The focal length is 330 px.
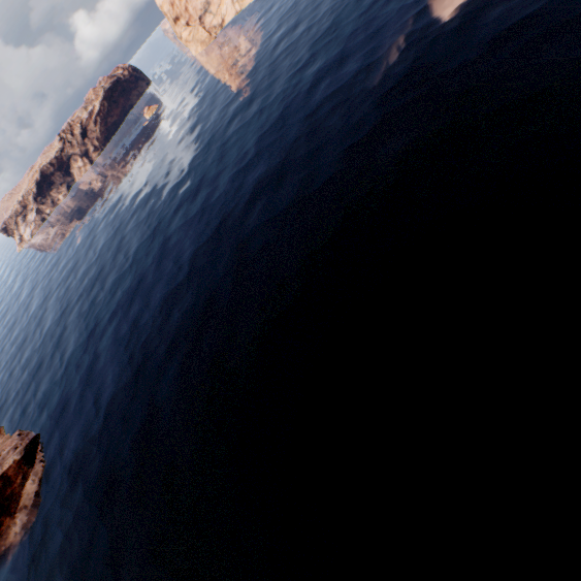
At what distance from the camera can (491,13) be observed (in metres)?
30.8

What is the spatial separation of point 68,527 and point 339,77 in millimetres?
58926

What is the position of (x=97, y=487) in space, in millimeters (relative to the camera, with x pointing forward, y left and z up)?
(32157, 18938, -19292)

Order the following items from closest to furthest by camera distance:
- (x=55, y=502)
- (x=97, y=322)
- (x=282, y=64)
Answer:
(x=55, y=502)
(x=97, y=322)
(x=282, y=64)

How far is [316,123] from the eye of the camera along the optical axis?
134 ft

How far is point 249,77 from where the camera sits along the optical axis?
66162mm

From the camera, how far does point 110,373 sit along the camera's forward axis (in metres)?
41.8

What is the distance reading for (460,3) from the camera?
3450 cm

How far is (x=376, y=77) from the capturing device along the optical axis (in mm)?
37467

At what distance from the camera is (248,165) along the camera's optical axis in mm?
46760

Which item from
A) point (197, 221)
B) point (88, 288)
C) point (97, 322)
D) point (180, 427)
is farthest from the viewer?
point (88, 288)

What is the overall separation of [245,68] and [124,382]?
67924mm

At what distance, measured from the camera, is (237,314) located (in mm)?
32062

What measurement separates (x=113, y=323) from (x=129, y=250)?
1688 cm

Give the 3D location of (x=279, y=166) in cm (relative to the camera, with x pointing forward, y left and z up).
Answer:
(4115, 147, 1549)

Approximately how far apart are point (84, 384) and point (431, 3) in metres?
64.2

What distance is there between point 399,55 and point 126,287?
160 ft

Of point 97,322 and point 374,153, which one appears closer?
point 374,153

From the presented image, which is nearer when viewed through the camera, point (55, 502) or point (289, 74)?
point (55, 502)

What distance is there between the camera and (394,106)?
1295 inches

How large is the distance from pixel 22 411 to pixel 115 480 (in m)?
35.6

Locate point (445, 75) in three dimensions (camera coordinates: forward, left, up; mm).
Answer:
(30573, -14237, 19808)

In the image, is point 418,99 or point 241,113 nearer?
point 418,99
